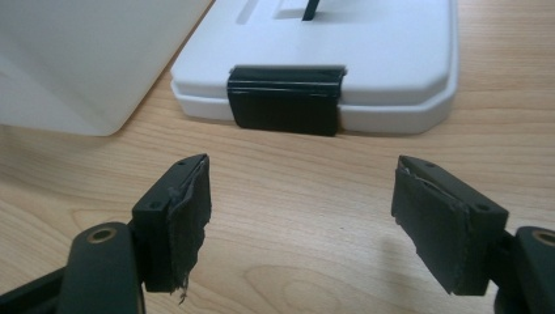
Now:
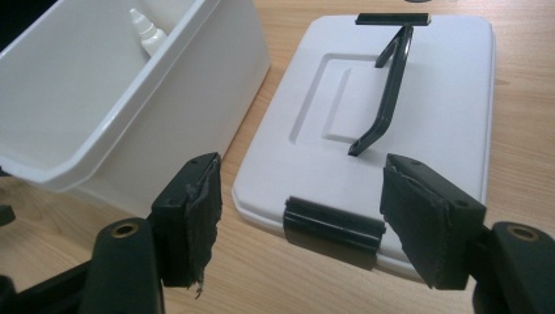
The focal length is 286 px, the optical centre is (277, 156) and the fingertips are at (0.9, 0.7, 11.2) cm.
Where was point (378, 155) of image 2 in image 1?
[336, 14]
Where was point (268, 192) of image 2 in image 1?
[211, 67]
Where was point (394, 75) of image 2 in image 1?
out of view
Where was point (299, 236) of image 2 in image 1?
[247, 106]
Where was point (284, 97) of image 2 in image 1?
out of view
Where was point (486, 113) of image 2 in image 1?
out of view
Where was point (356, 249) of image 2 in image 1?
[314, 101]
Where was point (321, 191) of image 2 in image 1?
[271, 55]
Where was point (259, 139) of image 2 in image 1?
[204, 26]
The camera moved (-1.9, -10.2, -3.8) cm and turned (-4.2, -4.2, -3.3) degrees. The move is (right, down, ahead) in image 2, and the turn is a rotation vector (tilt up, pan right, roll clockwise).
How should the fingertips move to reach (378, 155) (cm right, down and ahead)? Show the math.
Match in image 1: (336, 14)
Lens distortion: small
Without the rotation = (336, 14) rotated by (4.2, 4.2, 3.3) degrees = (370, -12)
Shift in y = -12 - 155 = -167 px
Pixels from centre = -12 - 156 = -168 px
Depth = (focal length × move down - pixels from centre × move ahead) / shift = (286 × (-10.2) - (-168) × (-3.8)) / (-167) = (-2917.2 - 638.4) / (-167) = -3555.6 / (-167) = 21.3 cm
Right of the camera = (x - centre x) × depth / focal length = (378 - 277) × 21.3 / 286 = 7.5 cm
Down from the camera = (y - centre y) × depth / focal length = (155 - 156) × 21.3 / 286 = -0.1 cm
Offset = (right, down, depth) - fingertips = (7.5, -0.1, 21.3) - (0.9, 0.7, 11.2) = (6.6, -0.8, 10.1) cm
Would the fingertips close on that exact spot? no
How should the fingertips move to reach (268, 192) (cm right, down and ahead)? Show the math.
Match in image 1: (211, 67)
Lens distortion: small
Without the rotation = (211, 67) rotated by (4.2, 4.2, 3.3) degrees = (237, 42)
Shift in y = 42 - 192 = -150 px
Pixels from centre = 42 - 156 = -114 px
Depth = (focal length × move down - pixels from centre × move ahead) / shift = (286 × (-10.2) - (-114) × (-3.8)) / (-150) = (-2917.2 - 433.2) / (-150) = -3350.4 / (-150) = 22.3 cm
Right of the camera = (x - centre x) × depth / focal length = (268 - 277) × 22.3 / 286 = -0.7 cm
Down from the camera = (y - centre y) × depth / focal length = (192 - 156) × 22.3 / 286 = 2.8 cm
Offset = (right, down, depth) - fingertips = (-0.7, 2.8, 22.3) - (0.9, 0.7, 11.2) = (-1.6, 2.1, 11.1) cm
Would the fingertips close on that exact spot? no
